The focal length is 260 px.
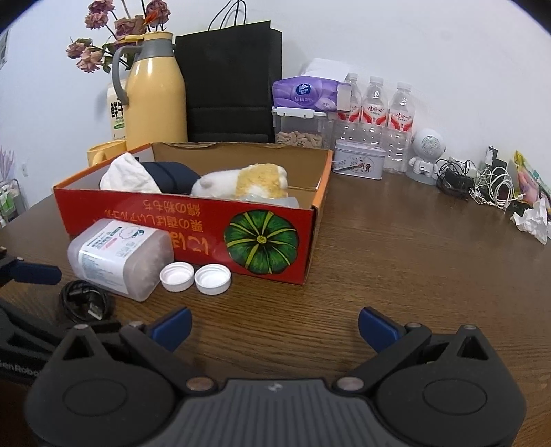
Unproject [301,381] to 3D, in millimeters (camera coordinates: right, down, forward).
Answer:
(6, 33, 57)

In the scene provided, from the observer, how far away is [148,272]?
0.615 feet

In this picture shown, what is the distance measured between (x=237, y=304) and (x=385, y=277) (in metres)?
0.139

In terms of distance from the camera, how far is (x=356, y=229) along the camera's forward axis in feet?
0.994

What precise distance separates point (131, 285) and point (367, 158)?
46.8cm

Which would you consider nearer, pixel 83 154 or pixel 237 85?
pixel 237 85

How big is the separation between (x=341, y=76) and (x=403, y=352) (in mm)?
536

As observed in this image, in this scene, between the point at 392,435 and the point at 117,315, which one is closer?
the point at 392,435

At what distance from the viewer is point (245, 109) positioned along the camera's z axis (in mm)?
494

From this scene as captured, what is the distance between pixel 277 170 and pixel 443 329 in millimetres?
246

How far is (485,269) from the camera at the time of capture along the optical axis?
24.0 cm

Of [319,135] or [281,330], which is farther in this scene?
[319,135]

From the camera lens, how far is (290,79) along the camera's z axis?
1.442 feet

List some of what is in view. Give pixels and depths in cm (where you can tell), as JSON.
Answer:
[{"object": "box", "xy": [193, 224], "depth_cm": 20.2}, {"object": "caps", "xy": [213, 280], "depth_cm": 20.4}, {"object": "cable", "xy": [85, 301]}, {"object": "tub", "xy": [118, 255], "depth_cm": 16.9}, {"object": "plush", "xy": [241, 183], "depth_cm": 26.4}, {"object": "cloth", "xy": [129, 175], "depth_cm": 22.7}]

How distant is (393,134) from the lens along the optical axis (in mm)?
498

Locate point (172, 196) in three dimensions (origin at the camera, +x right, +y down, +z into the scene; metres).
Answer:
(-0.083, -0.041, 0.190)

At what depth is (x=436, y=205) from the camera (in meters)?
0.404

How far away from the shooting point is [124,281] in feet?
0.547
